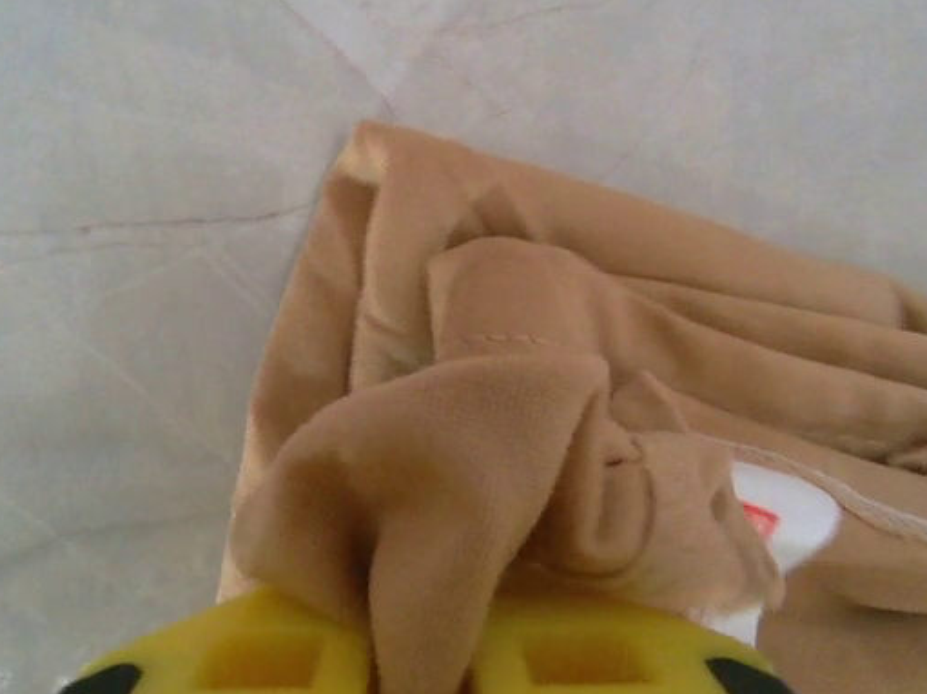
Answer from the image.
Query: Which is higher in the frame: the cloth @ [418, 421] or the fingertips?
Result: The cloth @ [418, 421].
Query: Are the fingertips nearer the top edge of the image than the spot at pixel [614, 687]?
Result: Yes.
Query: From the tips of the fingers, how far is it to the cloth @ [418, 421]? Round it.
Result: Approximately 4 centimeters.
